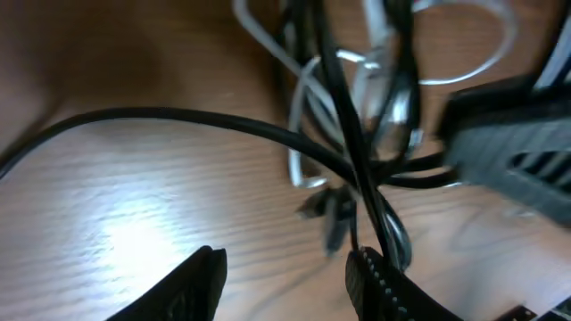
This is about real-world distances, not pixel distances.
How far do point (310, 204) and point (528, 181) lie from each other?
0.135 m

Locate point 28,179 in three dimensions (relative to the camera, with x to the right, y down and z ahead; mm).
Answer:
(-110, 8, 122)

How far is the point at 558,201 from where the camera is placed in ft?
0.235

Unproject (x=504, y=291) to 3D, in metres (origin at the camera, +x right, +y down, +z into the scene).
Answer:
(0.301, 0.181, 0.398)

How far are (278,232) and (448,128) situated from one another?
0.456 feet

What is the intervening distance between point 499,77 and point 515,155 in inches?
9.44

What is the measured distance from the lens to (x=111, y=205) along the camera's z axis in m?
0.140

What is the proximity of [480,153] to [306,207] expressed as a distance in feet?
0.439

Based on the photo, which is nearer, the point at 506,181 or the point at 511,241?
the point at 506,181

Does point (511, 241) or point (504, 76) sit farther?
point (511, 241)

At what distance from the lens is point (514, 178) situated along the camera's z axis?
0.071m

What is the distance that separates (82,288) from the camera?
0.144 metres

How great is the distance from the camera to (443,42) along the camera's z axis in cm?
21.1

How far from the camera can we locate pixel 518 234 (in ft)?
1.201

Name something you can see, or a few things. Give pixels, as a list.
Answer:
- black cable (224, 120)
- white cable (293, 152)

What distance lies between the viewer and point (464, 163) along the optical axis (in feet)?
0.240

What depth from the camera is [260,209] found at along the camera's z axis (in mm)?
179

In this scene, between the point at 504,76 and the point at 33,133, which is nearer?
the point at 33,133
